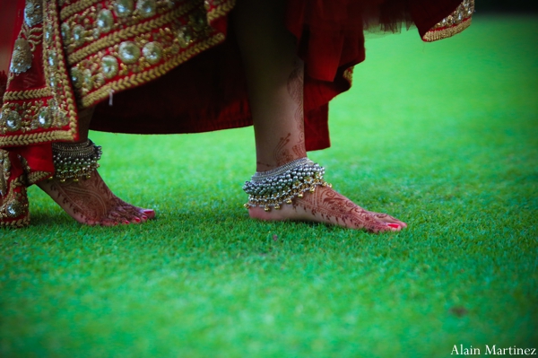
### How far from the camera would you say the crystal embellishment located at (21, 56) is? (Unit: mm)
1172

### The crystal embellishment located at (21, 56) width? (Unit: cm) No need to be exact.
3

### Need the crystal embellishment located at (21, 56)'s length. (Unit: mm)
53

